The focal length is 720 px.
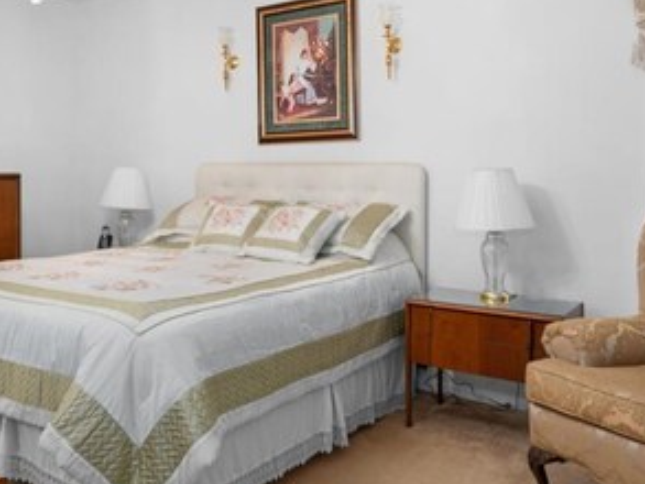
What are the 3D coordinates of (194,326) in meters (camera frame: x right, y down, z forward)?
(-0.44, 0.29, 2.47)

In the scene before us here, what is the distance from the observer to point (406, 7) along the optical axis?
4083 millimetres

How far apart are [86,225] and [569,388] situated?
156 inches

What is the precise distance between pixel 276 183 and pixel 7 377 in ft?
7.59

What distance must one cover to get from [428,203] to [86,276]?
1955 millimetres

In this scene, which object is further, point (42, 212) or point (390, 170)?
point (42, 212)

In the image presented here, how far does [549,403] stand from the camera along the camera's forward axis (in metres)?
2.75

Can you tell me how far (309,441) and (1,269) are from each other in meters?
1.58

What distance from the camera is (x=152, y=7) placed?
5.01 meters

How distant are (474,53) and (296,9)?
115 centimetres

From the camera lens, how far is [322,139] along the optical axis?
4.43m

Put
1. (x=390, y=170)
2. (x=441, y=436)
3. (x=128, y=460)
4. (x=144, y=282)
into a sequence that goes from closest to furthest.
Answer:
(x=128, y=460) < (x=144, y=282) < (x=441, y=436) < (x=390, y=170)

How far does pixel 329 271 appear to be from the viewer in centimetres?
349

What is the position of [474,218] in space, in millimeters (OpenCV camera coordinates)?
(693, -118, 3507)

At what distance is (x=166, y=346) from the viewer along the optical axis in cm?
234

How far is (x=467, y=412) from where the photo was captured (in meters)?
3.88

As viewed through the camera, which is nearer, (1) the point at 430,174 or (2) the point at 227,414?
(2) the point at 227,414

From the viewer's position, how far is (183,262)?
3.58 m

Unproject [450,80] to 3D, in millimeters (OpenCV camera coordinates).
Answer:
(681, -889, 4002)

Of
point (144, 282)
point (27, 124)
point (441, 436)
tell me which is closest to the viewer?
point (144, 282)

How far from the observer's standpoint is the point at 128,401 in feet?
7.46

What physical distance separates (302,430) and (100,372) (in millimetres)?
1026

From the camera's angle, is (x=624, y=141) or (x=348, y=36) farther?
(x=348, y=36)
